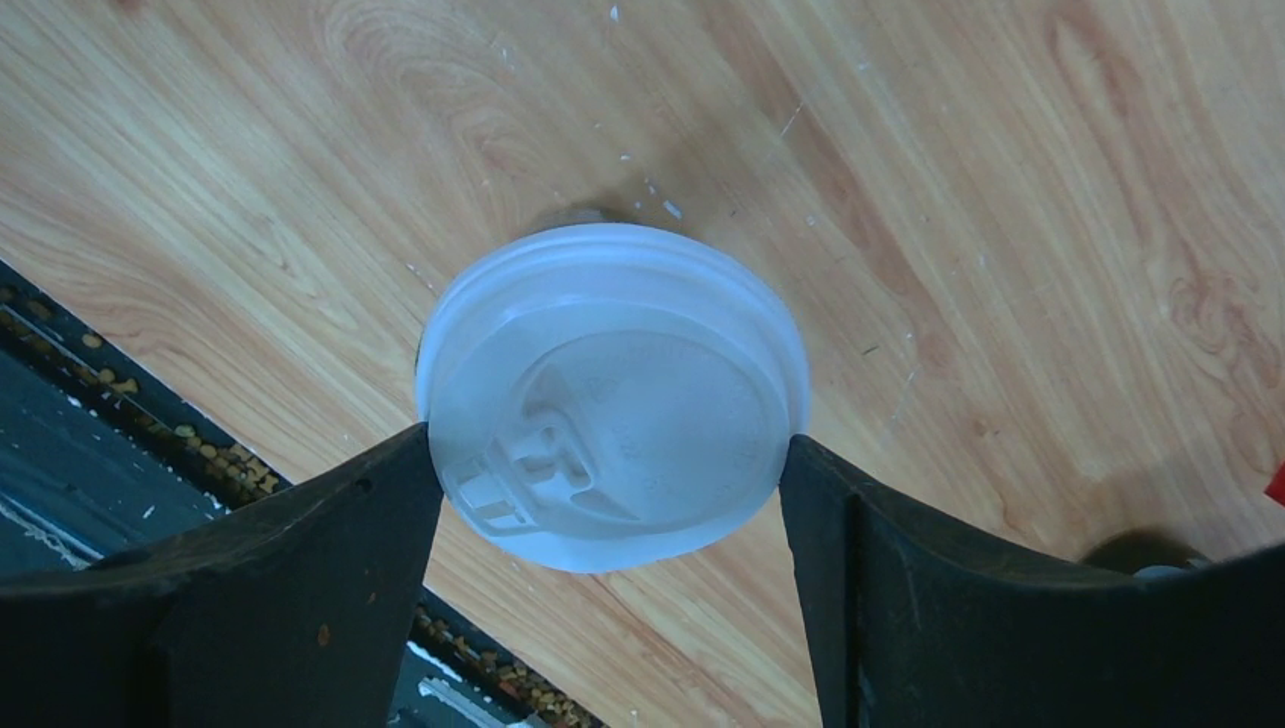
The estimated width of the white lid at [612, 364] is 0.08 meters.
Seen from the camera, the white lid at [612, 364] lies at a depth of 0.13 meters.
